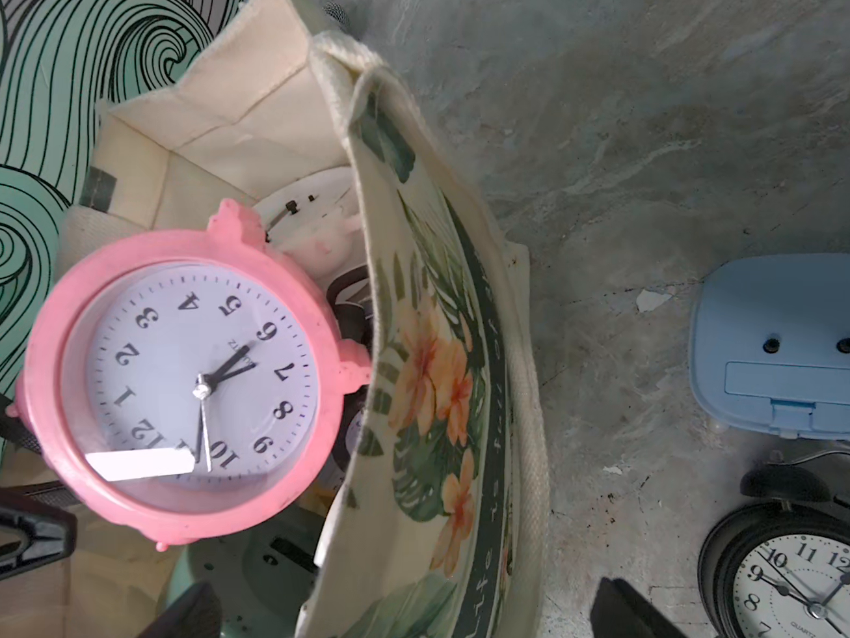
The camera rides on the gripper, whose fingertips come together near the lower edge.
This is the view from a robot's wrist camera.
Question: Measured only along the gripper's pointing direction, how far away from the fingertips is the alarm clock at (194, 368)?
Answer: Approx. 7.4 centimetres.

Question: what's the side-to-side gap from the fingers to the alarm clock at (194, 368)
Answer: Left 7.4 centimetres.

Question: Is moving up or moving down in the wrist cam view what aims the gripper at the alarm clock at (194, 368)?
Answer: Up.

